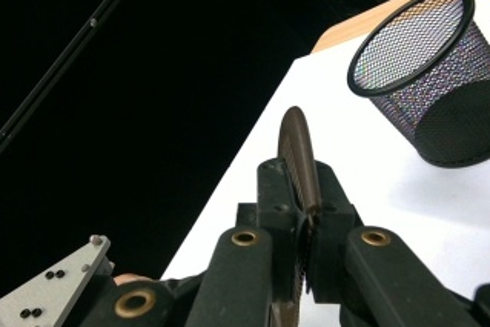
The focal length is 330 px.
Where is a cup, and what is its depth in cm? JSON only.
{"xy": [437, 80], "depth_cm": 20.0}
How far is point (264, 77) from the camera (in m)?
1.44
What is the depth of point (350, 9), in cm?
145.3
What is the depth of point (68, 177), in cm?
105.9
